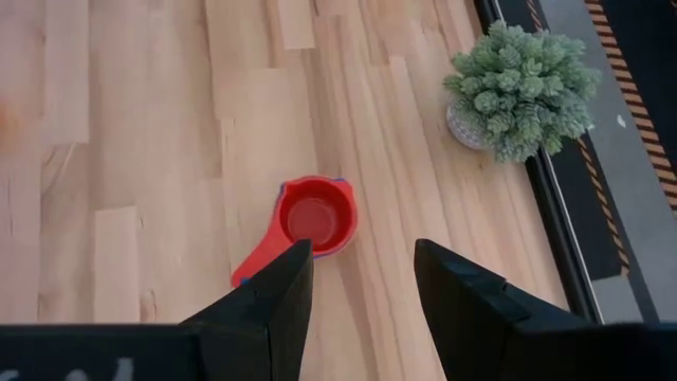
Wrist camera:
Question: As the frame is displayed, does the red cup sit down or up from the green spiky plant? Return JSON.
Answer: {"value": "down"}

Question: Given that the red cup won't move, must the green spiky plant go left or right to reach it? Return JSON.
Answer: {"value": "left"}

